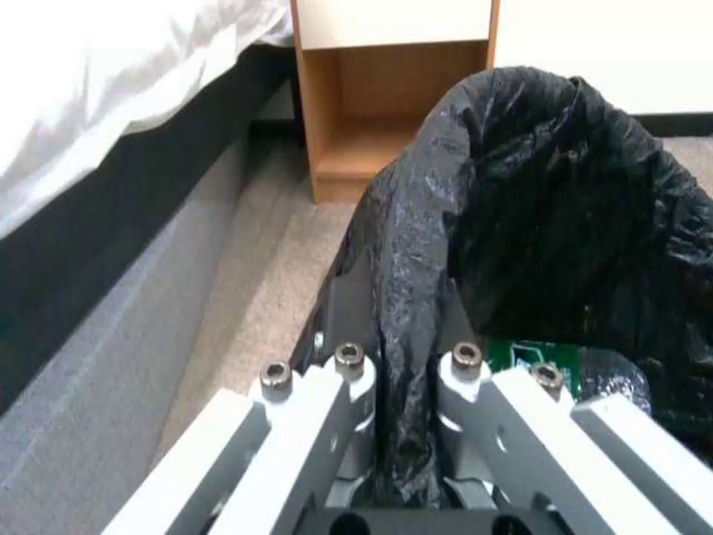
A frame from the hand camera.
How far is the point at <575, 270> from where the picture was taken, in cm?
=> 21.1 centimetres
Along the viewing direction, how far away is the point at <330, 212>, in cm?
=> 86.0 centimetres
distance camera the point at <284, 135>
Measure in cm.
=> 116.8 centimetres
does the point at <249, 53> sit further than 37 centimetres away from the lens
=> yep
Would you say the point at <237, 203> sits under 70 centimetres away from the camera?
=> nope
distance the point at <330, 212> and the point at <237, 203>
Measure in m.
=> 0.247 metres
